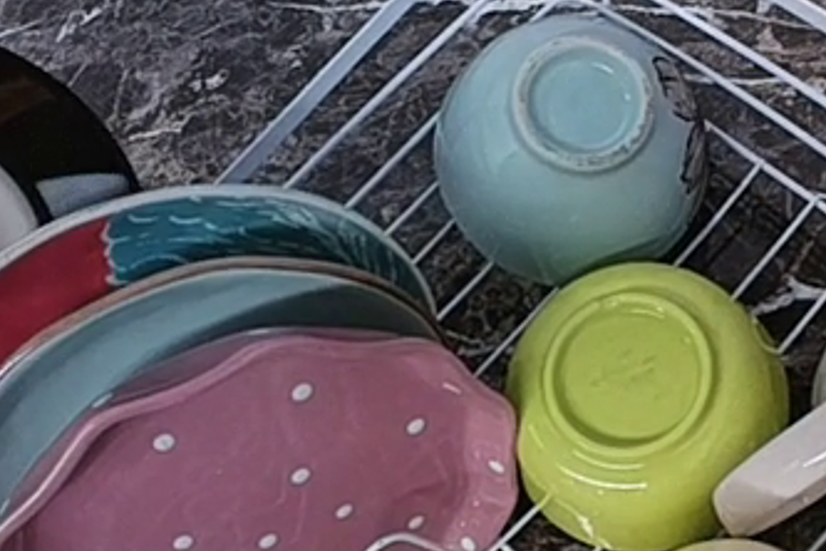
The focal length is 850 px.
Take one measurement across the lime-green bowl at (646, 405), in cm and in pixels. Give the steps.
Physical size ~ 10.5 cm
Opposite edges: (556, 528), (716, 285)
Size in the image = sqrt((716 - 556)**2 + (528 - 285)**2) = 291 px
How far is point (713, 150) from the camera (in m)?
0.378
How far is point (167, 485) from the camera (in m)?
0.233
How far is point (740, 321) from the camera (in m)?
0.281
